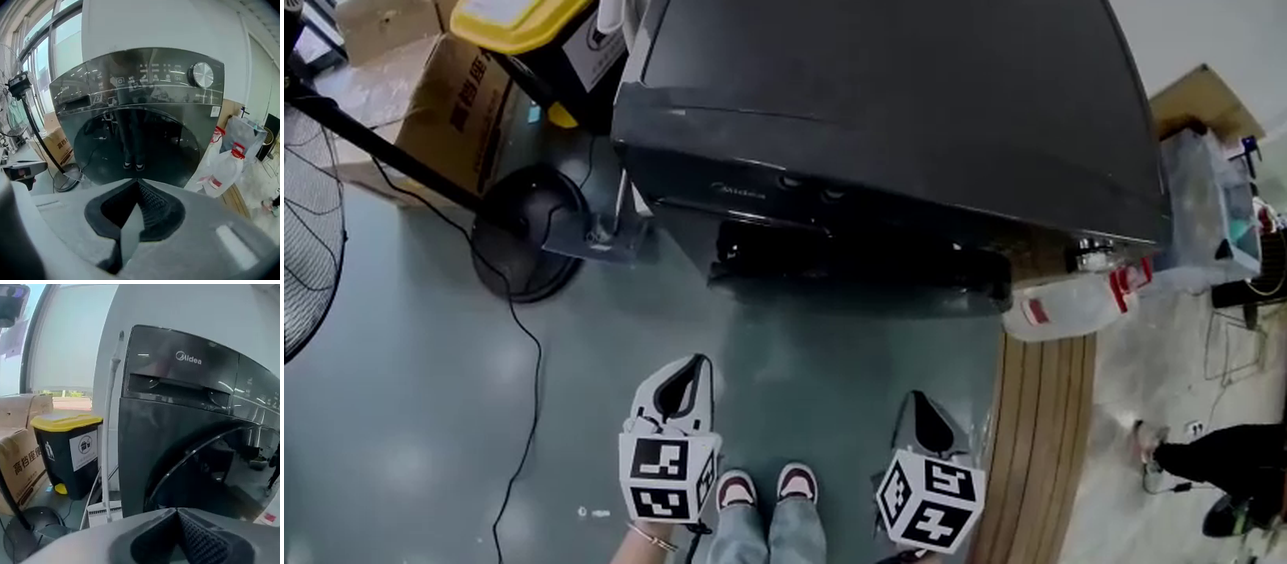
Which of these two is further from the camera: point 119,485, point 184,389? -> point 119,485
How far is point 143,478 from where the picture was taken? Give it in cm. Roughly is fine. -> 24
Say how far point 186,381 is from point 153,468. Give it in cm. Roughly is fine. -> 18
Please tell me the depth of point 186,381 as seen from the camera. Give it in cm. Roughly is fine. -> 20
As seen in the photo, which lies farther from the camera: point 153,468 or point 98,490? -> point 98,490
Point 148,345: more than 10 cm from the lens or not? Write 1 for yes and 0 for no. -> 1
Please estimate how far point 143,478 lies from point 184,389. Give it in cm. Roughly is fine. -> 20
